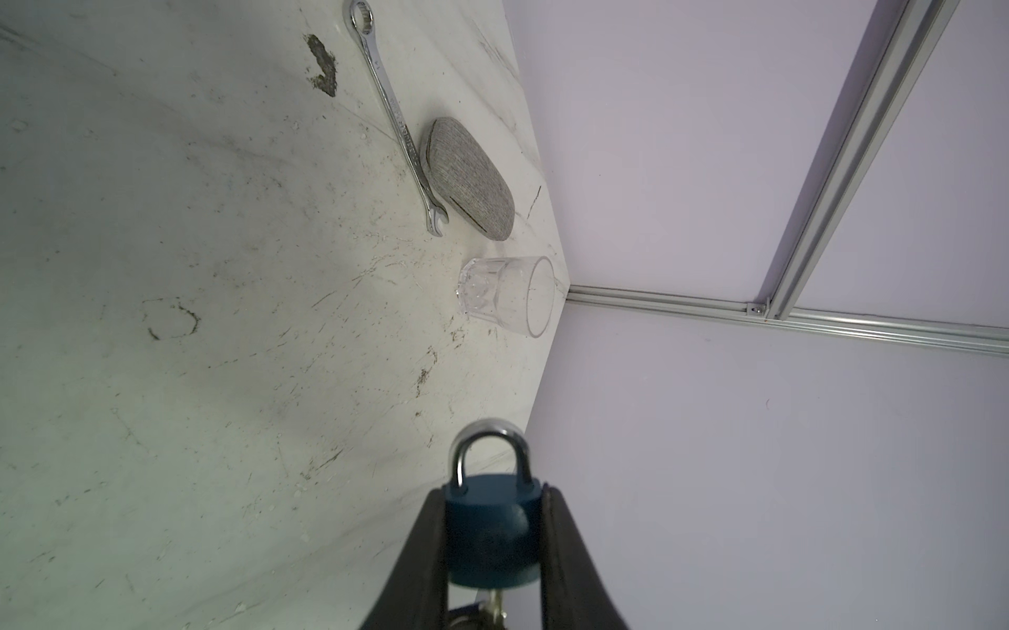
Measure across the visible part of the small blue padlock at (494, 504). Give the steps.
Real span ≈ 2.3 cm
Edges: (446, 504), (540, 504)
Span in pixels = 540 − 446 = 94 px
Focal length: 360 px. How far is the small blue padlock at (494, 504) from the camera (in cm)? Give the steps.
Distance from the camera = focal length × real span / span in pixels = 360 × 2.3 / 94 = 8.8 cm
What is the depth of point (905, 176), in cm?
41.6
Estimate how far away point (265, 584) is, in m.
0.24
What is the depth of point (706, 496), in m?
0.57
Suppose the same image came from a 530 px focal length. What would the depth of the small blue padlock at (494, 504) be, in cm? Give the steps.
Distance from the camera = focal length × real span / span in pixels = 530 × 2.3 / 94 = 13.0 cm
